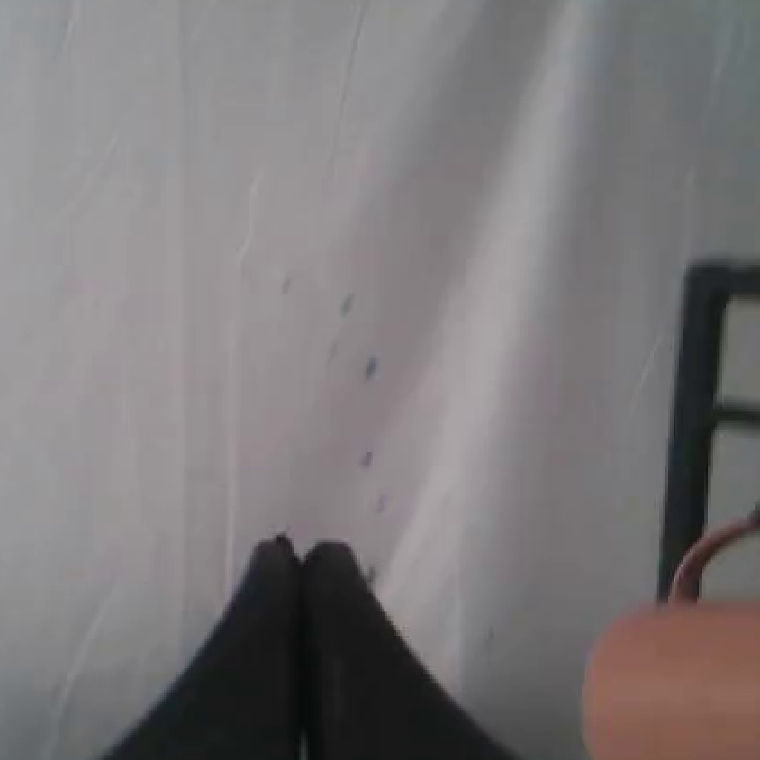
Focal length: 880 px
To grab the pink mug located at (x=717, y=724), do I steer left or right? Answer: right
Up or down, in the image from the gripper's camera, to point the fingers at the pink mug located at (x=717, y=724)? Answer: down
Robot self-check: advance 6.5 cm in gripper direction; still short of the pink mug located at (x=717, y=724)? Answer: yep
